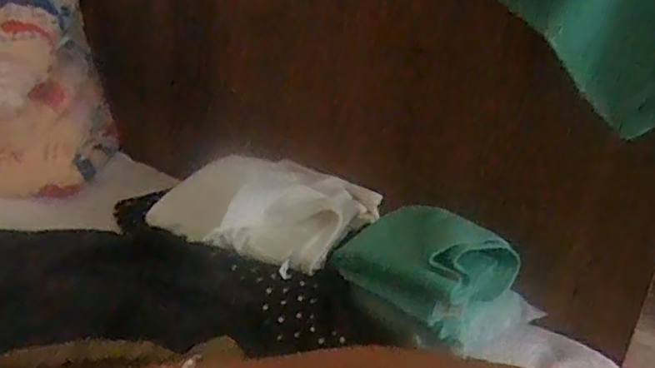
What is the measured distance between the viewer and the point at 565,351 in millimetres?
610

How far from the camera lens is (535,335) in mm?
627

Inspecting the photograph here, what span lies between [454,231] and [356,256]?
0.102 m

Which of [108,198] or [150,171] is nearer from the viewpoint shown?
[108,198]

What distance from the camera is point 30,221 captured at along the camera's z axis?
841 millimetres

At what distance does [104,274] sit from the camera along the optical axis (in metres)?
0.580

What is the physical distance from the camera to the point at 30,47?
828 mm

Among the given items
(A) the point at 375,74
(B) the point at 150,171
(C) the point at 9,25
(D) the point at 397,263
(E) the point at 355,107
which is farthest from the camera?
(B) the point at 150,171

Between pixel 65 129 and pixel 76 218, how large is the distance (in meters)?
0.139

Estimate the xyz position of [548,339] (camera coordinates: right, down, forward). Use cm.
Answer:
(23.9, 16.8, 62.3)

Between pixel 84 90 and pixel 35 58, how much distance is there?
0.525 feet

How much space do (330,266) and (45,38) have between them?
58.5 cm

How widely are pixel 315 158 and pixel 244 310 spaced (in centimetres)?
32.0

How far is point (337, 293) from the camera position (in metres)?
0.601

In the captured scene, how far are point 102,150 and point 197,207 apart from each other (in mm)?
376

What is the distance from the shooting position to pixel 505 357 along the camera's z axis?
0.615 meters

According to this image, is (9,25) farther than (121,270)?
Yes

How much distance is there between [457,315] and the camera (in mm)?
524

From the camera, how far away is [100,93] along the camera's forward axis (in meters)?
1.046

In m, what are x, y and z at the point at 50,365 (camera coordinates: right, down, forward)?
(-0.220, 0.144, 0.459)

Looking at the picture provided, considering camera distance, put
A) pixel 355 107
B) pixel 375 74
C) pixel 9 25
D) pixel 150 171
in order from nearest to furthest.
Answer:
pixel 375 74, pixel 355 107, pixel 9 25, pixel 150 171

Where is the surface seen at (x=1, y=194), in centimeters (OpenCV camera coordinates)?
(-45.8, 1.5, 81.1)
